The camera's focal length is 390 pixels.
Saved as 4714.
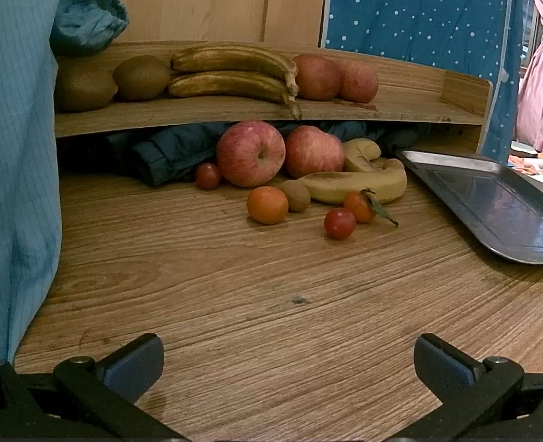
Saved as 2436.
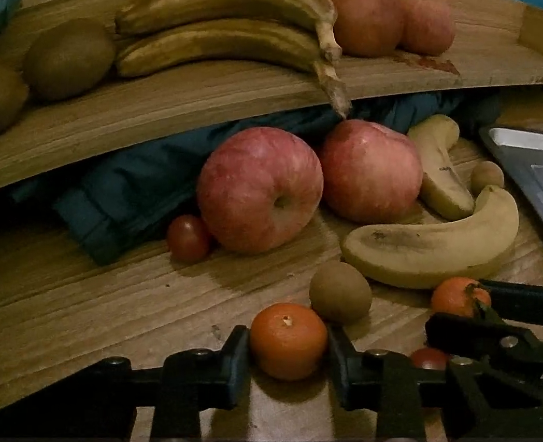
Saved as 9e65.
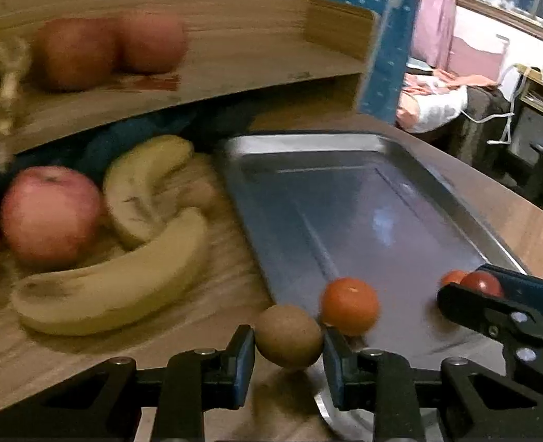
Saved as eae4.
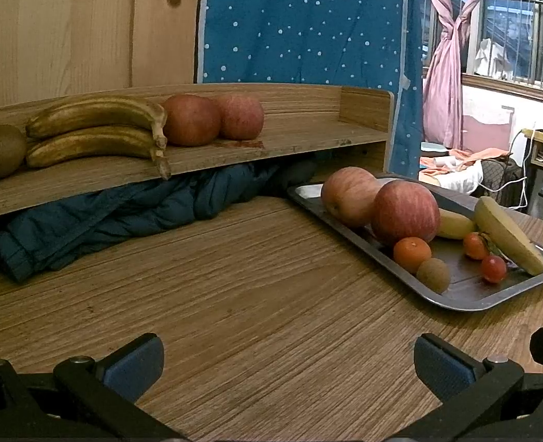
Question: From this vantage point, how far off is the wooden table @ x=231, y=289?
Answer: About 287mm.

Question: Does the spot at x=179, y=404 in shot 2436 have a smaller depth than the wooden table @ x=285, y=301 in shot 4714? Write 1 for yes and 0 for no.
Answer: 1

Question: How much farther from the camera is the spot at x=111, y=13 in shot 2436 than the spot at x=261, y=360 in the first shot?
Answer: 46mm.

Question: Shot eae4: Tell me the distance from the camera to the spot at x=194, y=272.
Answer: About 310mm.

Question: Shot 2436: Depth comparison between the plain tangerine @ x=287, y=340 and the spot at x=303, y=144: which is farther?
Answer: The spot at x=303, y=144.

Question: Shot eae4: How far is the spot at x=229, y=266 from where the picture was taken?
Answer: About 320mm.

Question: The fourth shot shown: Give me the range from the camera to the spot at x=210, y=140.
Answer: About 437mm.

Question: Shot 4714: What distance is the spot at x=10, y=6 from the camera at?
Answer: About 160mm.

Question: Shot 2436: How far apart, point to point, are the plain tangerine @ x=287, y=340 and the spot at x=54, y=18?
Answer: About 251mm.

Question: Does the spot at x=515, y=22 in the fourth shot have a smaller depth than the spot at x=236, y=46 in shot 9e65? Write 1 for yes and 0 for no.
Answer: 0

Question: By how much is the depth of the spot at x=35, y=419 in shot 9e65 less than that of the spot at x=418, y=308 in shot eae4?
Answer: 209mm.

